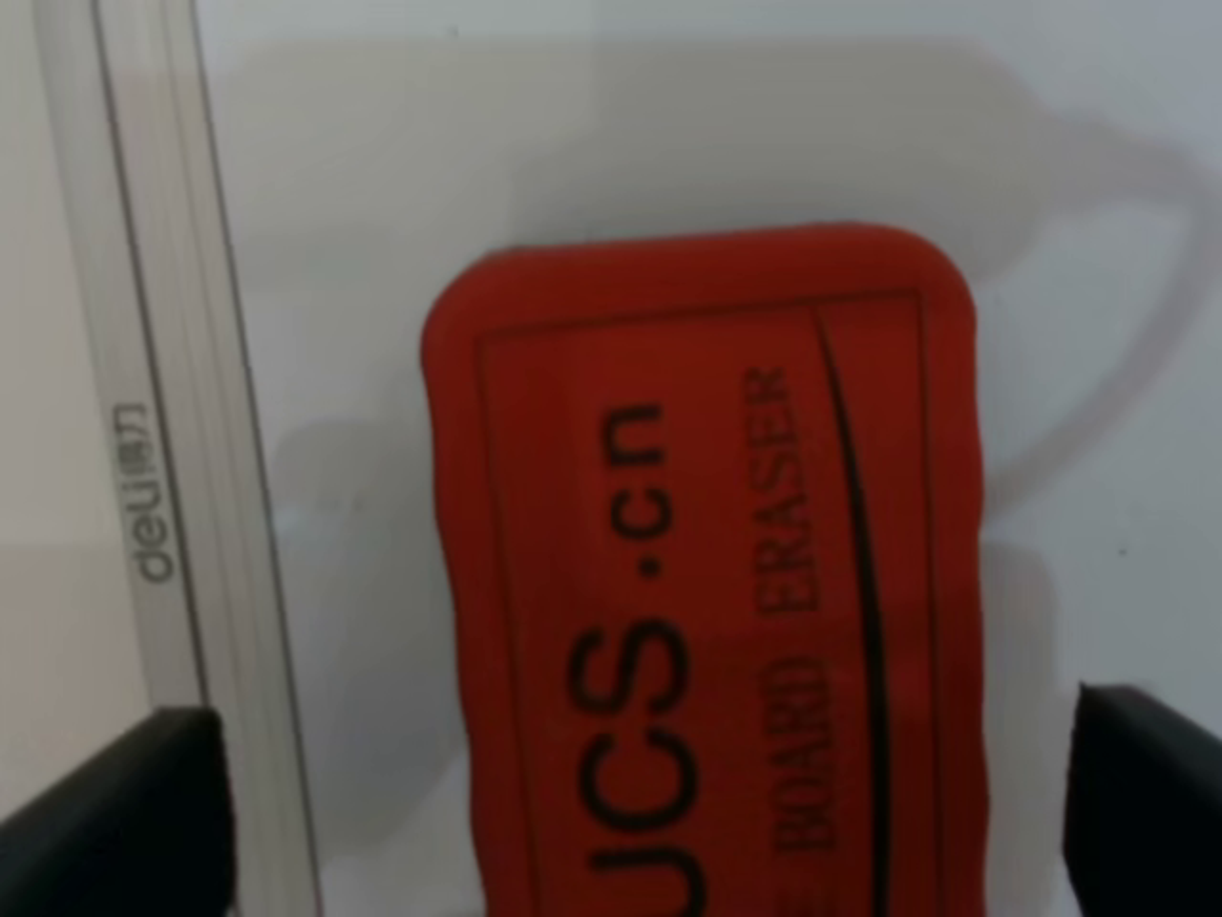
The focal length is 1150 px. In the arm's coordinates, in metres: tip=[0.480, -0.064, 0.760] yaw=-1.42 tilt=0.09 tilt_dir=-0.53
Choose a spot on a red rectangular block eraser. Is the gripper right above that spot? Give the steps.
Red rectangular block eraser: at (707, 575)
Spot straight below the gripper: (649, 746)
Error right in the image ≈ 0.006 m
Error up in the image ≈ 0.019 m
Image right, in the arm's axes = (cos(yaw), sin(yaw)) = (cos(-1.42), sin(-1.42)) = (0.150, -0.989)
Image up, in the arm's axes = (-sin(yaw), cos(yaw)) = (0.989, 0.150)
Move = error right × image right + error up × image up = 0.006 × (0.150, -0.989) + 0.019 × (0.989, 0.150) = (0.020, -0.003) m
Target = tip + move = (0.480, -0.064) + (0.020, -0.003) = (0.500, -0.067) m
Distance to move = √(0.020² + (-0.003)²) = 0.02022 m
Lined up (within 0.02 m)? 0.02022 ≥ 0.02, so no
